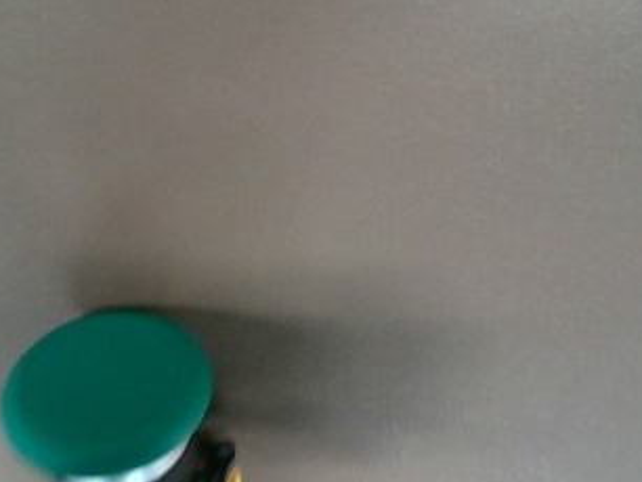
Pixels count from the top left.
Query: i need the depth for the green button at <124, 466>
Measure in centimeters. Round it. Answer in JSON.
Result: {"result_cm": 14}
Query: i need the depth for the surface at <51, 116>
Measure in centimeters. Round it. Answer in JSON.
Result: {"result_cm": 14}
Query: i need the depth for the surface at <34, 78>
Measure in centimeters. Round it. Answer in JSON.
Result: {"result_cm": 13}
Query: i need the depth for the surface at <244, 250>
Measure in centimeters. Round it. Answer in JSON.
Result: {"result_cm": 16}
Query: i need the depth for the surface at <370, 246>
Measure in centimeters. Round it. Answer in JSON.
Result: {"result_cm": 16}
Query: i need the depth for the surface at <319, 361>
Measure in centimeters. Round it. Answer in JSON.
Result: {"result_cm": 18}
